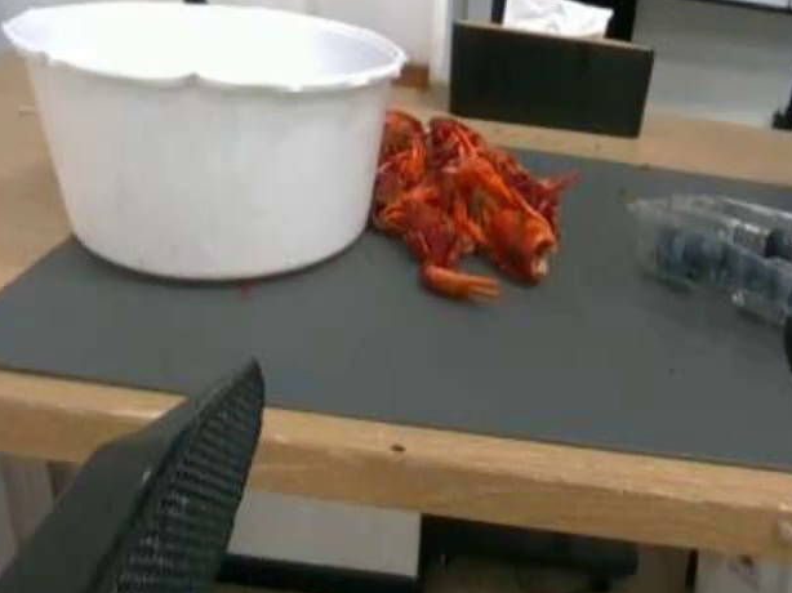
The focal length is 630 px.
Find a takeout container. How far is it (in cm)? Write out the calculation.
Pixel: (212, 130)
Edges: (47, 136), (378, 148)
Size in pixels = sqrt((378 - 47)^2 + (148 - 136)^2) = 331 px
Real size ≈ 17.7 cm
Depth = focal length * real size / size in pixels = 630 * 17.7 / 331 = 33.7 cm
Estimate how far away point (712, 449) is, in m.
0.288
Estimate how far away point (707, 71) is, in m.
2.873
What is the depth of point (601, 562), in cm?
124.2
